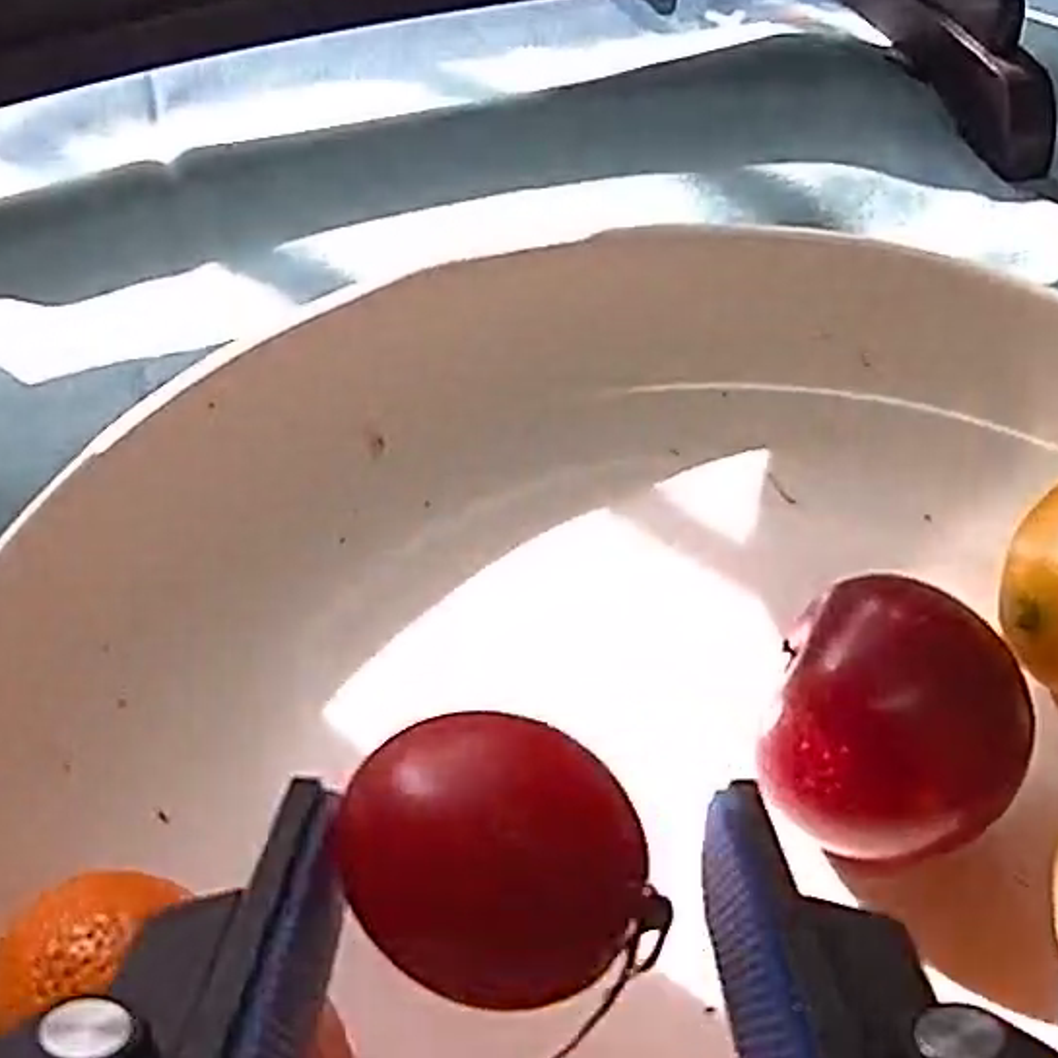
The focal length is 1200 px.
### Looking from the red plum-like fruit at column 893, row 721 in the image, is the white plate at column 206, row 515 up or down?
up

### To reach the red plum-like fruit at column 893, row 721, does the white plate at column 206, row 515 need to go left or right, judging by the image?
right

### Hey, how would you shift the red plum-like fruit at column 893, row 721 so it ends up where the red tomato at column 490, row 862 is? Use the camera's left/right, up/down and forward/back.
left by 5.1 centimetres, down by 0.4 centimetres, back by 4.3 centimetres

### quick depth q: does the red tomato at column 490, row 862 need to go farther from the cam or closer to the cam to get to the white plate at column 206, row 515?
farther

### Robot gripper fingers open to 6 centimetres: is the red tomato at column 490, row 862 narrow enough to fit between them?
yes

